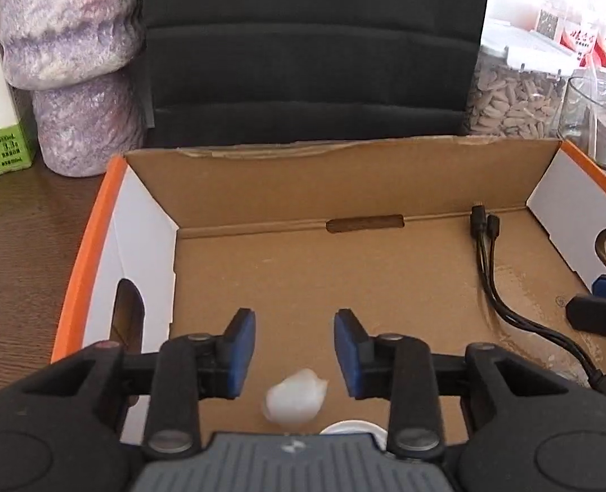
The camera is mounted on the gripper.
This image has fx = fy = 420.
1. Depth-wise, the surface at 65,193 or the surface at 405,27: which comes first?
That's the surface at 405,27.
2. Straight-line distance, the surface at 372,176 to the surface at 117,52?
Estimated: 21.5 centimetres.
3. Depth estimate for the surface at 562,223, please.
That's 28.5 centimetres.
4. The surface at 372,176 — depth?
27.8 centimetres.
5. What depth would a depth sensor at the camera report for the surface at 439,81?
I'd say 30.3 centimetres.
